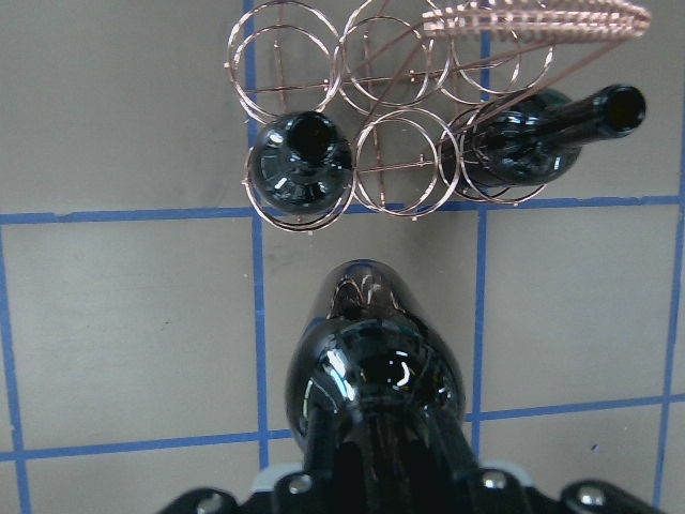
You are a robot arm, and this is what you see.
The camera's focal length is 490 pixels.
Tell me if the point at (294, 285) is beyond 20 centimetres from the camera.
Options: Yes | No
Yes
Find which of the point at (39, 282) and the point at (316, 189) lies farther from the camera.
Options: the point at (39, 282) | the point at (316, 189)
the point at (39, 282)
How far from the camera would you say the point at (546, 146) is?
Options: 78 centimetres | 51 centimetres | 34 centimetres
34 centimetres
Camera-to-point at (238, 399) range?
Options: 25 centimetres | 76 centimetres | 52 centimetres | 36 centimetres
52 centimetres
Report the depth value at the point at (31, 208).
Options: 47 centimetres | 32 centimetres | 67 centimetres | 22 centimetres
47 centimetres
